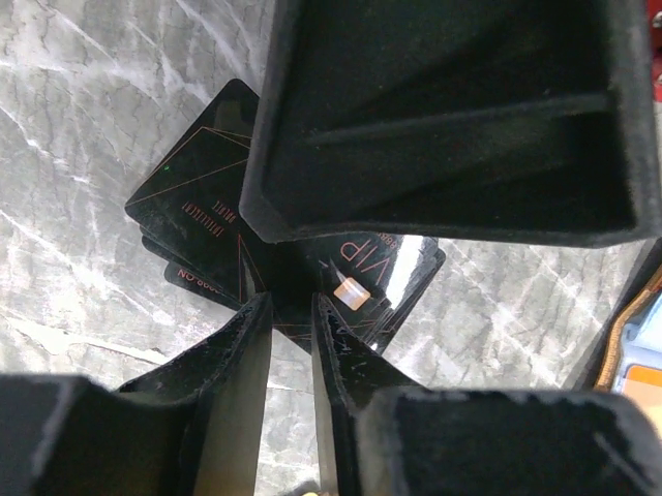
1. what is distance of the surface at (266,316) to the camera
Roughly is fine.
~14 centimetres
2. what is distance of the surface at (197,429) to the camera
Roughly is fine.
~6 centimetres
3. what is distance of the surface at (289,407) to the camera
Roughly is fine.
~17 centimetres
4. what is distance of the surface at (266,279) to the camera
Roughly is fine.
~15 centimetres
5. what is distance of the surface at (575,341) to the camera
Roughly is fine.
~19 centimetres
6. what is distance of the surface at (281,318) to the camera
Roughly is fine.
~16 centimetres
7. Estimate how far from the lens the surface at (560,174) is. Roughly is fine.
~7 centimetres
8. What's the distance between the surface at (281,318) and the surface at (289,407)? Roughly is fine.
~4 centimetres
